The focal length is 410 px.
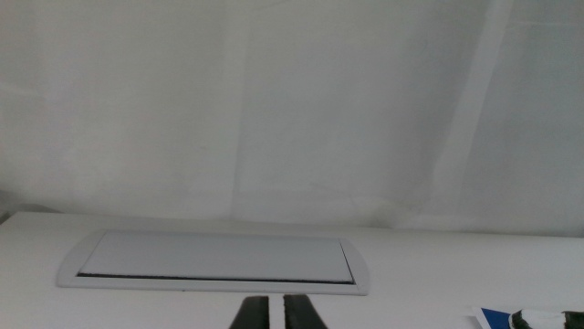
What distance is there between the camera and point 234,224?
54.9cm

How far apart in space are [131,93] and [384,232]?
355 millimetres

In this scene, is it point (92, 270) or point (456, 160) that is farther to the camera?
point (456, 160)

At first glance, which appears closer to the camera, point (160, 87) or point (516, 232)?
point (160, 87)

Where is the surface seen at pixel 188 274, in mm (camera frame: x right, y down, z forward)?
(-112, 112, 431)

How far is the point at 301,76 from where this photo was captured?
484mm

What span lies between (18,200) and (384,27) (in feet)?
1.65

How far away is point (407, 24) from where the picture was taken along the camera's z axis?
1.554ft

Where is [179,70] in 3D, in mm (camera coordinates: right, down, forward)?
(-133, -109, 470)

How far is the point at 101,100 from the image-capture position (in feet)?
1.58

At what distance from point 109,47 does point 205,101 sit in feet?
0.38

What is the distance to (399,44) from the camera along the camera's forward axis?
0.48m

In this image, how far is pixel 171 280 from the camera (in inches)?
16.44

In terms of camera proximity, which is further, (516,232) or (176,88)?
(516,232)

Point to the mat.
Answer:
(494, 317)

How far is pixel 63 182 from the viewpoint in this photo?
1.718 feet

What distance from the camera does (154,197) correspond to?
1.763 ft

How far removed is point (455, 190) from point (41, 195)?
548 millimetres
